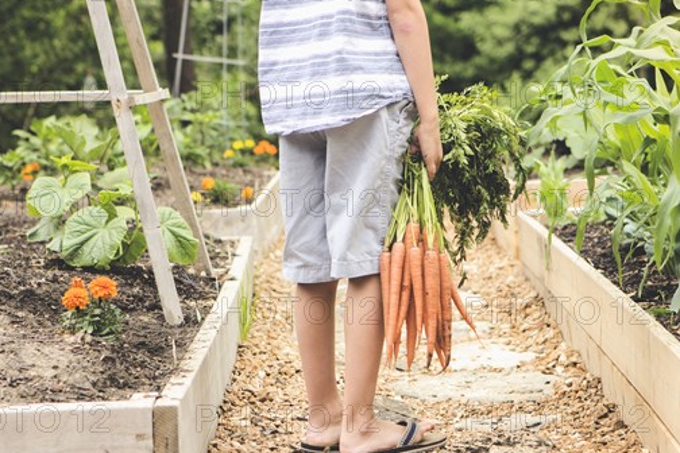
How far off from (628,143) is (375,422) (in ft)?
5.34

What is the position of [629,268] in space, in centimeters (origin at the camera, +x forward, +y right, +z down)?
(750, 107, 16)

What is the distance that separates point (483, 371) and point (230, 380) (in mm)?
1039

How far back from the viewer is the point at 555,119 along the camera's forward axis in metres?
7.10

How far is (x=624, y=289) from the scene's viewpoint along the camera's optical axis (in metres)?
6.91

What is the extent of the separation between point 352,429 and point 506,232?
585cm

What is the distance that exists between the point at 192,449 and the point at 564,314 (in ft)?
10.6

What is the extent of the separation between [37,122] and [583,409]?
6002mm

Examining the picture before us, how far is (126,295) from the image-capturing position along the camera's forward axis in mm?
6859

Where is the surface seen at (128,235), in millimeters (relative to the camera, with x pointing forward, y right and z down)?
(7404, -775, 32)

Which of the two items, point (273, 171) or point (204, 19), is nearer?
point (273, 171)

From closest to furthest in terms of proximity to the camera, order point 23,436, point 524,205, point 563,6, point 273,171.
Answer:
point 23,436 → point 524,205 → point 273,171 → point 563,6

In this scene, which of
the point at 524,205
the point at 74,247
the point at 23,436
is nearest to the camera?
the point at 23,436

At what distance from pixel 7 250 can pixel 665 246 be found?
2739 mm

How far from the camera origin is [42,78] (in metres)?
19.1

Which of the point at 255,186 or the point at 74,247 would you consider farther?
the point at 255,186

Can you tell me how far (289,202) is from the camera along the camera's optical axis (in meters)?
5.76

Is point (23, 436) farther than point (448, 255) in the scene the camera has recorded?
No

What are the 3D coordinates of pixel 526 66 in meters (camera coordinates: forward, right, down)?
(18.48, 1.71, -1.46)

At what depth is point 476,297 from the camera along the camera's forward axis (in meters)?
10.0

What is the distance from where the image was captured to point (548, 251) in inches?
315

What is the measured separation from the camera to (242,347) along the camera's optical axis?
320 inches

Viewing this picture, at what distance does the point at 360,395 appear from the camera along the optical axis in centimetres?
559
